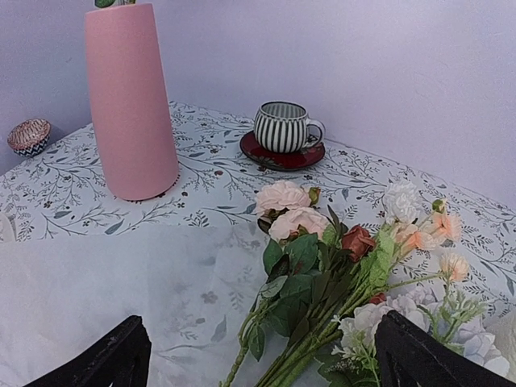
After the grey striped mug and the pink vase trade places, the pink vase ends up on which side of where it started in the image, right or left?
Right.
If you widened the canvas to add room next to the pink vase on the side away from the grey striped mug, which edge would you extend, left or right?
Left.
